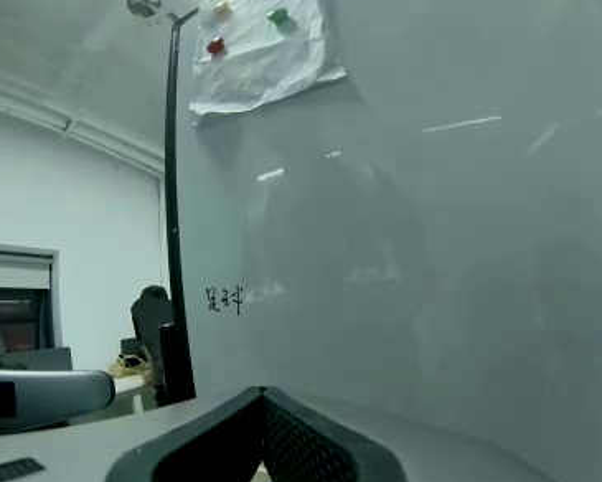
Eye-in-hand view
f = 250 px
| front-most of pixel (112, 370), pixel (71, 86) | Pixel (112, 370) |
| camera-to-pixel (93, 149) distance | 1.99 m |
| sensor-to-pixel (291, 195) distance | 0.24 m |
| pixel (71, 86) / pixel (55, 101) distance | 0.57 m |
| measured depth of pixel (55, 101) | 1.39 m |
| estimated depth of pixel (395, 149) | 0.22 m |
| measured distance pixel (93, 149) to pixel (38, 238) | 1.11 m |
